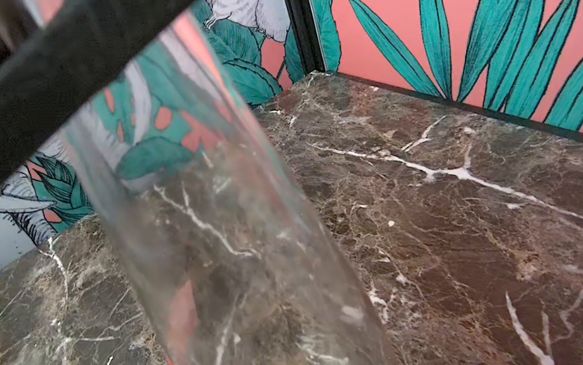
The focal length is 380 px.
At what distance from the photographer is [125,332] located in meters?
0.354

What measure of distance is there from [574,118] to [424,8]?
0.194 metres

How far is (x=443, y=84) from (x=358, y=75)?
0.168 meters

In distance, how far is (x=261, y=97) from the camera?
0.711m

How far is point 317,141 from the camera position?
513 mm

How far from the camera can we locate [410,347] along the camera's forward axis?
0.921ft

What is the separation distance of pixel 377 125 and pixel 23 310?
485mm

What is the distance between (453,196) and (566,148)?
10.3cm

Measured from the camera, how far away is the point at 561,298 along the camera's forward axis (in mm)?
283

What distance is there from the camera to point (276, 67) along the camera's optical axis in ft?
2.331

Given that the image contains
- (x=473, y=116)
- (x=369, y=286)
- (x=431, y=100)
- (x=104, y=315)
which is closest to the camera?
(x=369, y=286)

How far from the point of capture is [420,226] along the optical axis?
360mm

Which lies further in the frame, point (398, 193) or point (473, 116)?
point (473, 116)

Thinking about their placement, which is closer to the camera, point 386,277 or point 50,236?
point 386,277

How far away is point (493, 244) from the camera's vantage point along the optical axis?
12.90 inches

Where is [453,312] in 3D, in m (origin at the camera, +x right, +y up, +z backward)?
(0.112, -0.087, -0.293)

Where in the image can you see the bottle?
[223,251]

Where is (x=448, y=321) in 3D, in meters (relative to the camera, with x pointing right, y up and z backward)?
(0.107, -0.092, -0.289)
